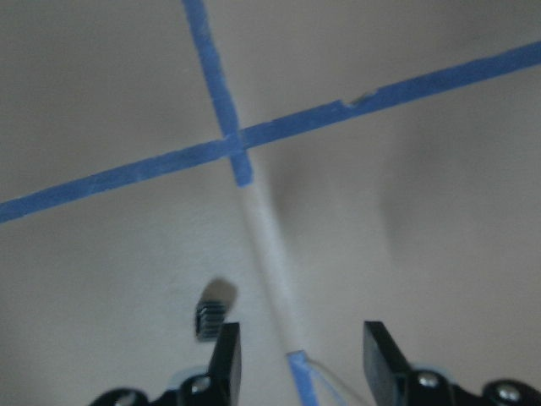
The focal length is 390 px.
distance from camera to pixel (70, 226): 211 millimeters
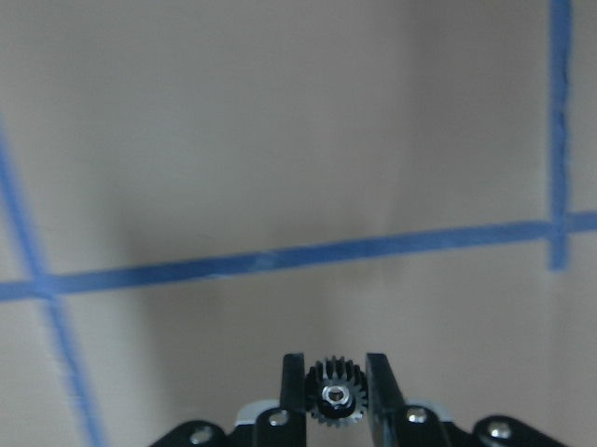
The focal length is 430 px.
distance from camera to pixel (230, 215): 205 millimeters
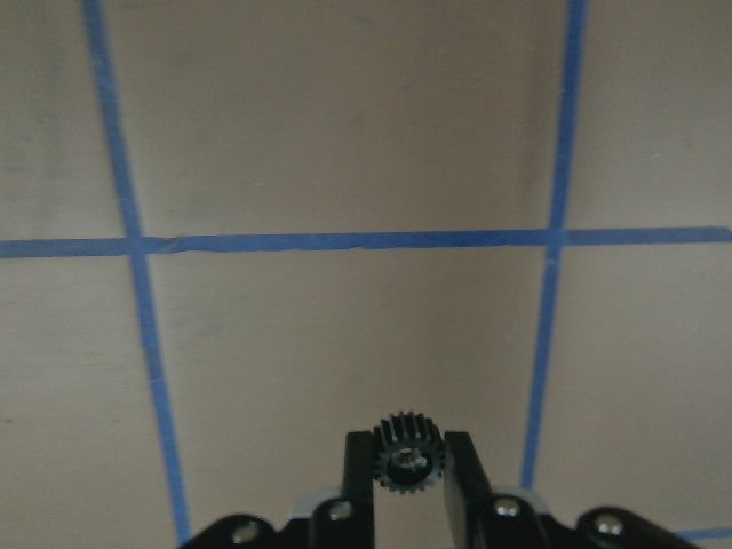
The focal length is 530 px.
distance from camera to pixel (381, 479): 154 millimeters
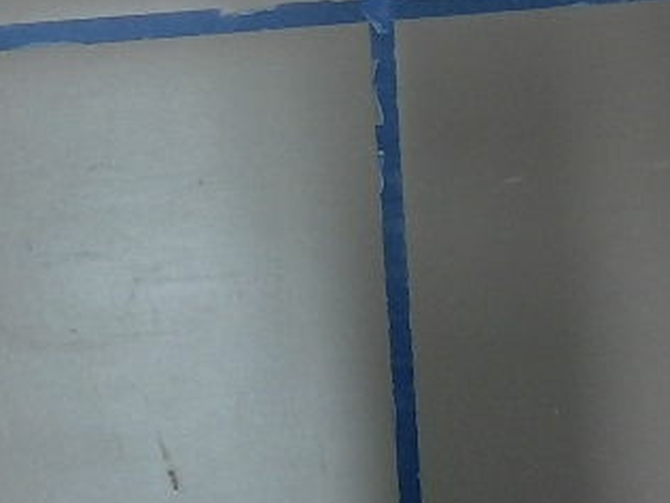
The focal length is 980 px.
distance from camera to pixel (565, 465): 436 millimeters
